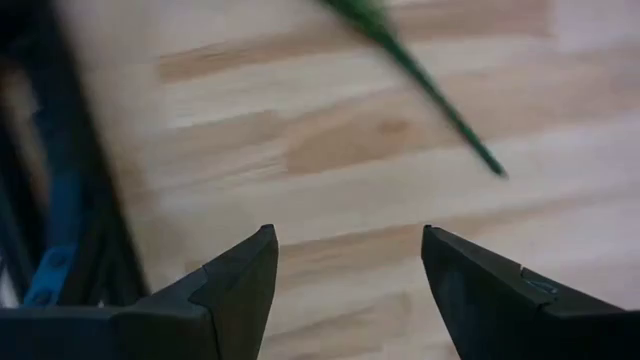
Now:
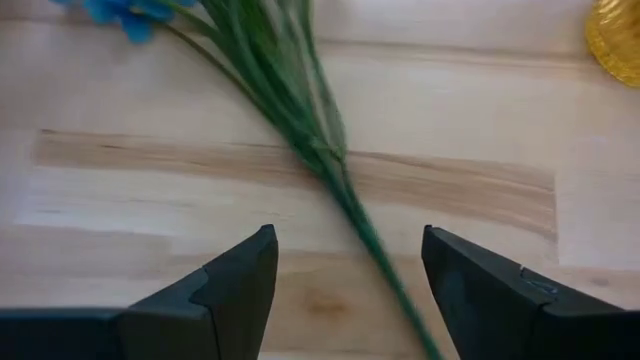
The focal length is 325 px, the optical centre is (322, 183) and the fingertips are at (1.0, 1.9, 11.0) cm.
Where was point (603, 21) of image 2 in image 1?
out of view
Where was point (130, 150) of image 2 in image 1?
[224, 54]
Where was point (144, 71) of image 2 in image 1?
out of view
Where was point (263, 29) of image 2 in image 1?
out of view
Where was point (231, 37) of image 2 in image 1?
out of view
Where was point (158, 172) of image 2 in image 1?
[249, 65]
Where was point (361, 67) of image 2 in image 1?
out of view
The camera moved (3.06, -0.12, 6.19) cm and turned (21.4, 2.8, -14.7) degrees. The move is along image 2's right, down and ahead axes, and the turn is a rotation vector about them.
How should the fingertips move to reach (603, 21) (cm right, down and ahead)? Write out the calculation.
Match in image 1: out of view, so can't triangulate
Estimated depth: about 14.7 cm
Right of the camera: about 12.9 cm
Down from the camera: about -7.4 cm
Offset = (right, down, depth) - fingertips = (12.9, -7.4, 14.7) - (1.0, 1.9, 11.0) = (11.9, -9.3, 3.7) cm
Between the fingers? no
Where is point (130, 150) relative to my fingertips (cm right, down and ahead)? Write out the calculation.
Match in image 1: (224, 54)
Lens distortion: small
With the camera's turn undone = (224, 54) rotated by (-21.4, -2.8, 14.7) degrees = (234, 159)
Parallax in x = 234 - 130 = 104 px
Pixels from centre = 234 - 322 = -88 px
Depth = (focal length * move right - pixels from centre * move ahead) / parallax = (325 * 3.06 - (-88) * 6.19) / 104 = (994.5 - (-544.72)) / 104 = 1539.22 / 104 = 14.8 cm
Right of the camera: about -8.9 cm
Down from the camera: about -1.5 cm
Offset = (right, down, depth) - fingertips = (-8.9, -1.5, 14.8) - (1.0, 1.9, 11.0) = (-9.9, -3.4, 3.8) cm
Between the fingers? no
